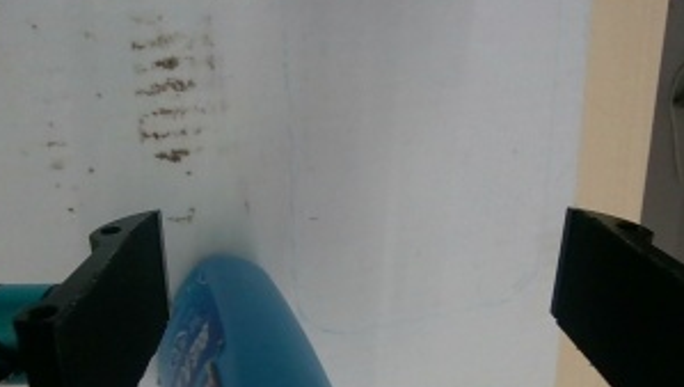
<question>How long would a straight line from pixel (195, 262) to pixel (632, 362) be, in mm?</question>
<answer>222mm or so.</answer>
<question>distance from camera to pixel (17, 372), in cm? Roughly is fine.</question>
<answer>Roughly 7cm from the viewpoint.</answer>
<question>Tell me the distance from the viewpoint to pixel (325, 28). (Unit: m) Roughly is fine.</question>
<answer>Somewhere near 0.27m.</answer>
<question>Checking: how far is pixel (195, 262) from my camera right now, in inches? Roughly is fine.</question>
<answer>Roughly 10in.</answer>
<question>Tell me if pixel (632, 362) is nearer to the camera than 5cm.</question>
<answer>No</answer>
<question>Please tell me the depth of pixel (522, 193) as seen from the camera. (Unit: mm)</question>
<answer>Roughly 339mm.</answer>
